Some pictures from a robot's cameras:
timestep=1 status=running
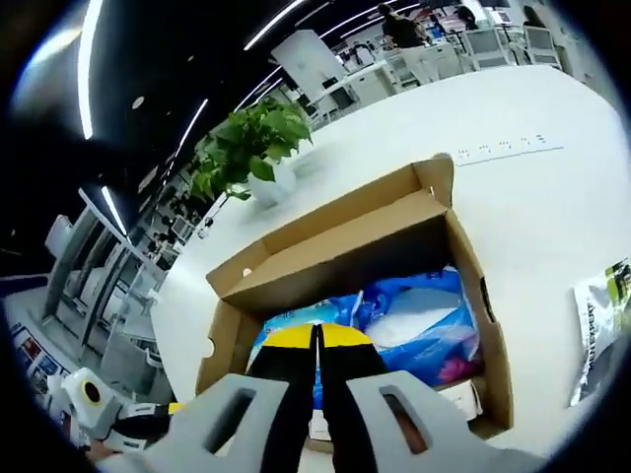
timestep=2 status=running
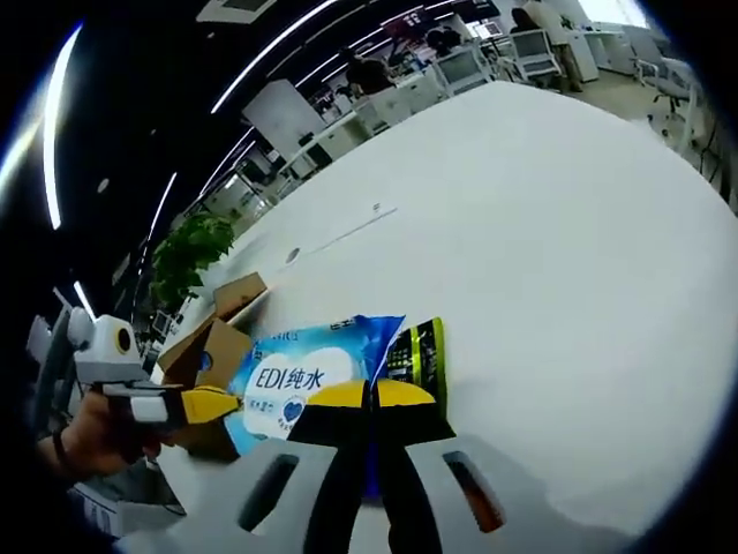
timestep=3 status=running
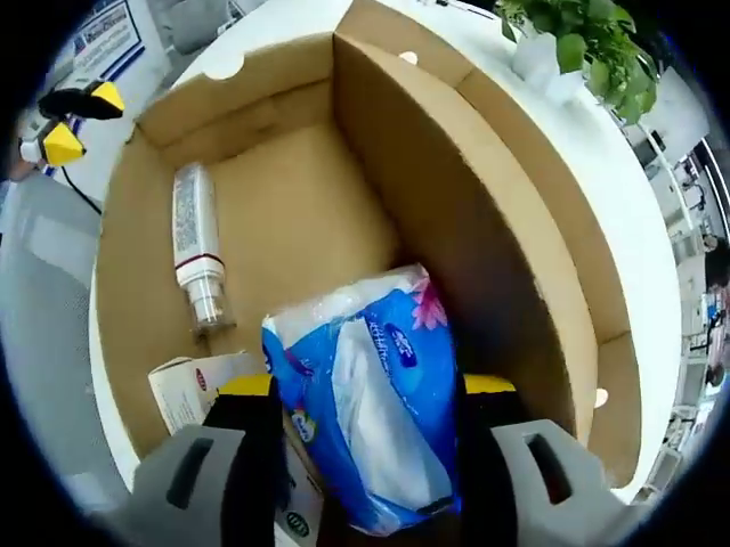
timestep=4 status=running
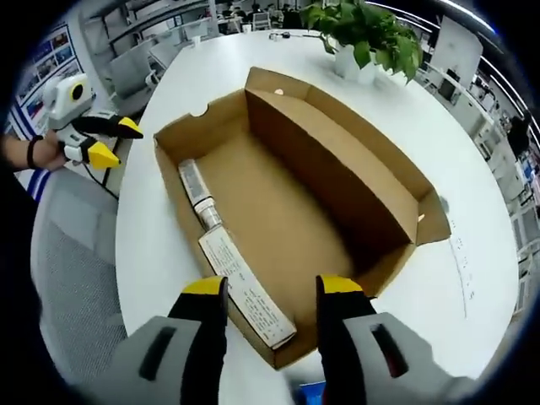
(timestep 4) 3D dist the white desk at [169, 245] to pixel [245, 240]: 11.3 cm.
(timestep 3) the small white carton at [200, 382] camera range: 7.2 cm.
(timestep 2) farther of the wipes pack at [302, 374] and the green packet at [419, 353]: The green packet.
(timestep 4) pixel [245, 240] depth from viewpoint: 21.4 cm.
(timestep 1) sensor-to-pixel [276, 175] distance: 56.4 cm.
